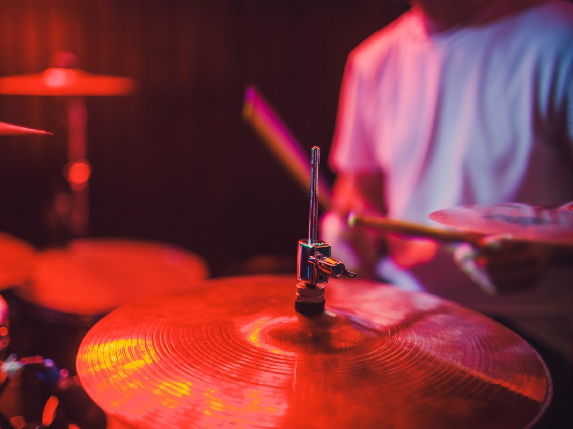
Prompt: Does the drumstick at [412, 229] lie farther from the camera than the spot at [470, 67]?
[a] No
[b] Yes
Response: [a]

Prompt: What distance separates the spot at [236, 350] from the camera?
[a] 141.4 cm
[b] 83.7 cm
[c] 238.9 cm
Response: [b]

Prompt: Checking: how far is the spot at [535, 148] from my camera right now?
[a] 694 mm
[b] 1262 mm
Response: [b]

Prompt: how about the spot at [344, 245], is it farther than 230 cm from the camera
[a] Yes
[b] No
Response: [b]

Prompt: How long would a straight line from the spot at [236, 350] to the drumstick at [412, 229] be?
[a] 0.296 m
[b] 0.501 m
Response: [a]

